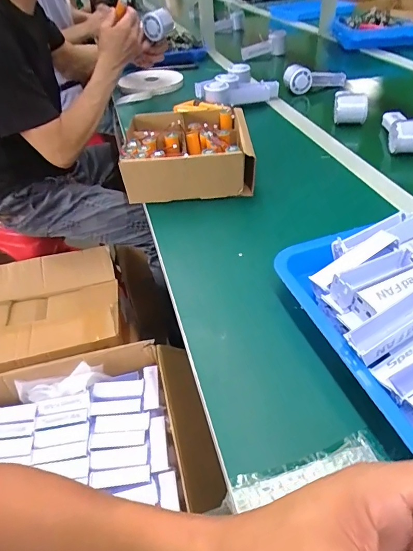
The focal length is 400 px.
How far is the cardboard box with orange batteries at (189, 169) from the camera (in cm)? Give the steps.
Opposite edges: (119, 161), (254, 152)
True span ≈ 22.5 cm
Span in pixels = sqrt((254 - 119)^2 + (161 - 152)^2) = 135 px
Distance from the camera = focal length * true span / span in pixels = 400 * 22.5 / 135 = 66.7 cm
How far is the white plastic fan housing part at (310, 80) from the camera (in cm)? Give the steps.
Opposite edges: (283, 75), (344, 86)
True span ≈ 16.1 cm
Span in pixels = sqrt((344 - 283)^2 + (86 - 75)^2) = 62 px
Distance from the camera = focal length * true span / span in pixels = 400 * 16.1 / 62 = 103.9 cm
